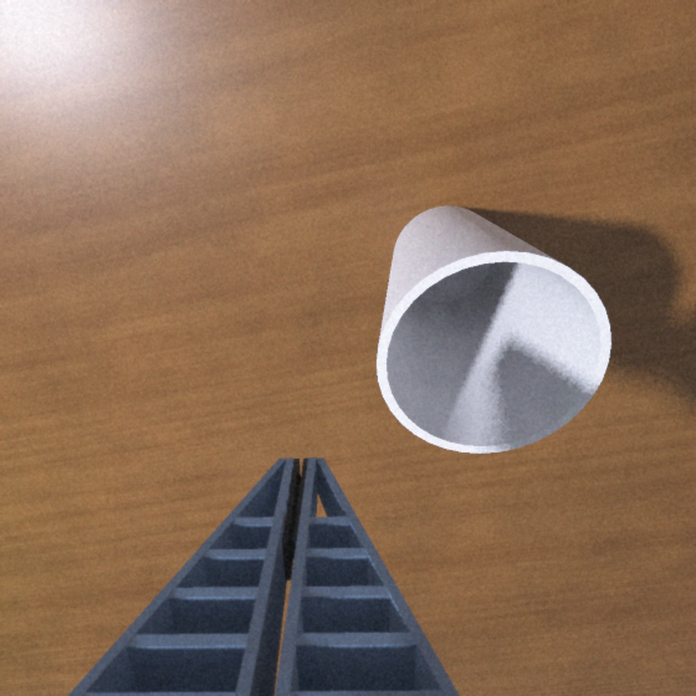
Q: Point (70, 471) and the cup seen at (486, 336): distance, in m? Number only.
A: 0.264
Q: Please give distance of point (668, 578) from point (346, 318). [m] Number only.
A: 0.293
Q: What's the distance from my viewpoint to the cup seen at (486, 336), in m? Number only.
A: 0.221
